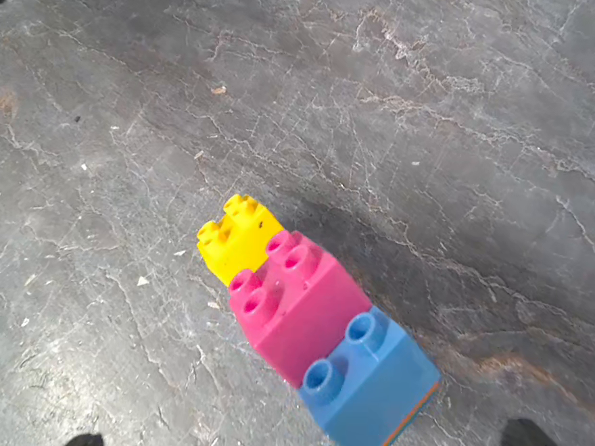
1. Pulled directly away from the camera, would the yellow brick at column 232, row 239 lead the way ahead of the pink lego brick at column 296, row 301?
Yes.
2. Starting at the camera, which would the arm touch after the longer straight move, the pink lego brick at column 296, row 301 or the yellow brick at column 232, row 239?
The yellow brick.
